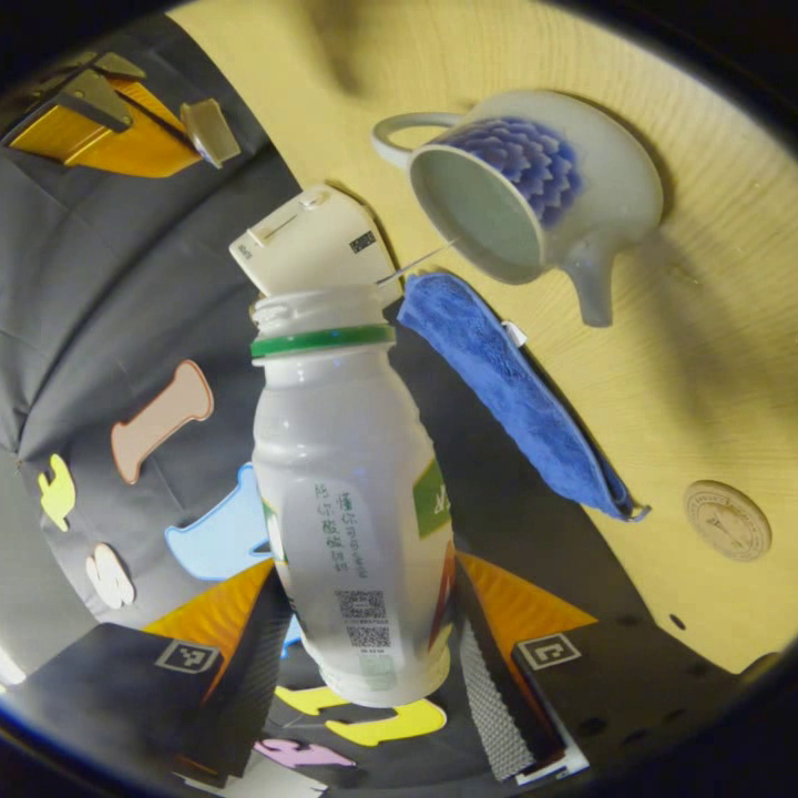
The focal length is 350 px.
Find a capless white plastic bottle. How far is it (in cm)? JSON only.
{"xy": [346, 463], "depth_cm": 8.2}
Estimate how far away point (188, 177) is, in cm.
61.1
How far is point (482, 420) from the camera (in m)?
0.503
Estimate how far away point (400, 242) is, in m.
0.388
